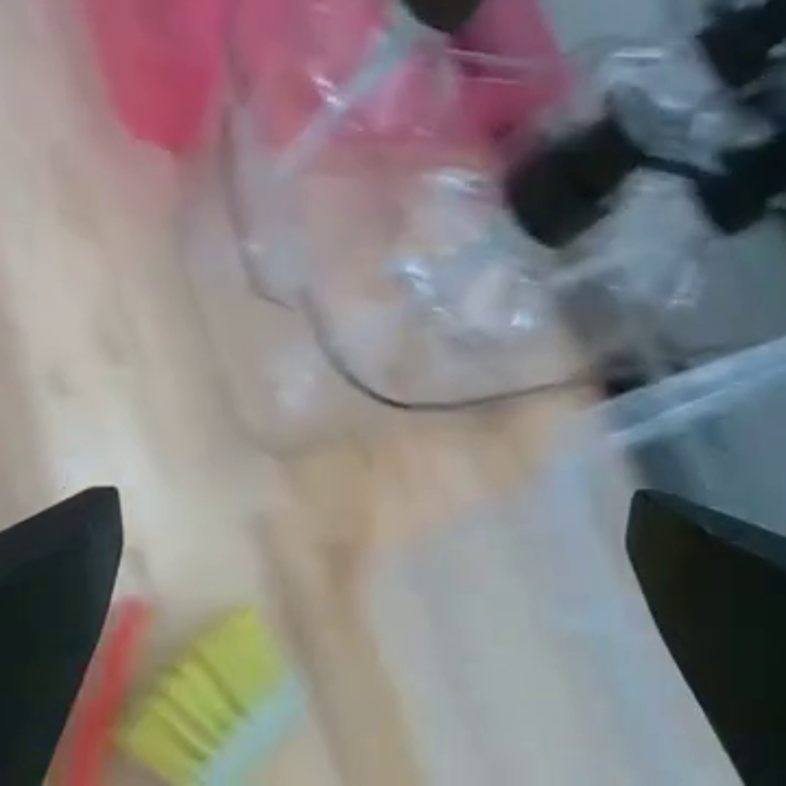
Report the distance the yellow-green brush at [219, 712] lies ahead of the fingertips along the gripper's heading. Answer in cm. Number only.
10.5
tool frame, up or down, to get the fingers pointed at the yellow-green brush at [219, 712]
down
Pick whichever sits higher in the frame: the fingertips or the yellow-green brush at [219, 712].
the fingertips
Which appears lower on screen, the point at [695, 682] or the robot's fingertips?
the point at [695, 682]
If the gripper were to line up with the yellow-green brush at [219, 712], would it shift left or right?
left
